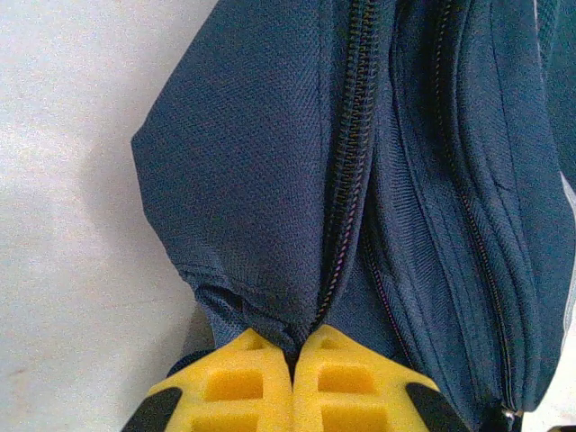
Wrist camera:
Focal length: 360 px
Please tell me whether point (74, 13) or point (468, 325) is farther from the camera. Format: JSON
=> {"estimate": "point (468, 325)"}
Point (64, 79) vs point (424, 69), which is nearer the lens? Format: JSON
=> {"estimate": "point (64, 79)"}
does the camera sit more than 5.8 cm from point (360, 121)
Format: JSON
=> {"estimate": true}
please estimate depth for point (30, 298)
Answer in centimeters. Format: JSON
=> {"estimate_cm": 10.8}
For this image, determine the depth of point (175, 185). Answer in centimeters. Format: JSON
=> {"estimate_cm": 9.0}
Measure how far point (424, 69) and point (30, 298) are from each other. Answer in centimeters. Format: JSON
=> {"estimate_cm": 16.2}
